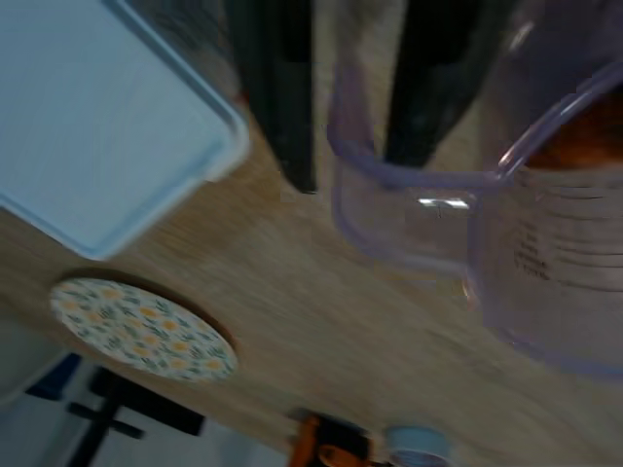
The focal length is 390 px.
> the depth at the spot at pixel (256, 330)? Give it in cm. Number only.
36
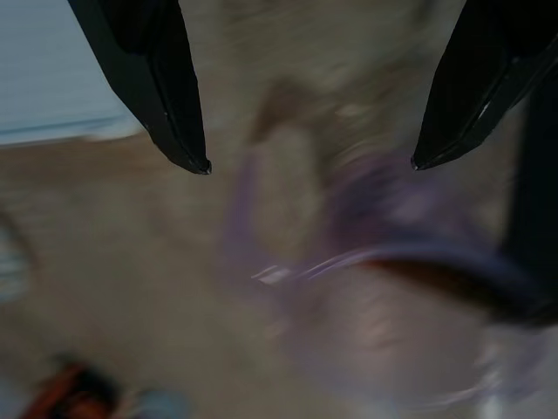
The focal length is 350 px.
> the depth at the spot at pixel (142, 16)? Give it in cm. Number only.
6
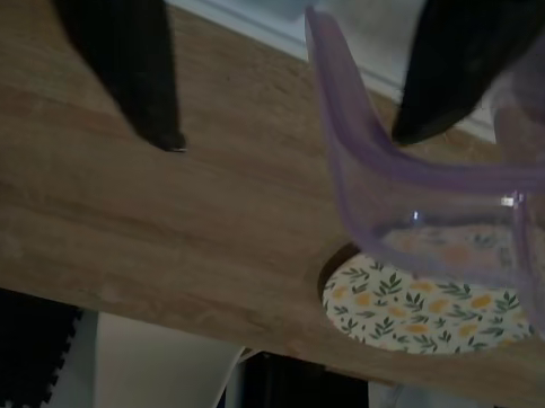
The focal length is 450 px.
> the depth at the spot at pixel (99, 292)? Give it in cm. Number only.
41
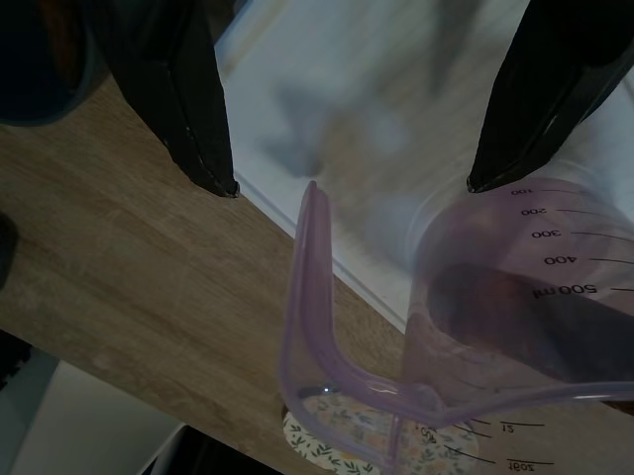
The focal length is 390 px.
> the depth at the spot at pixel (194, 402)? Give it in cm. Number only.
42
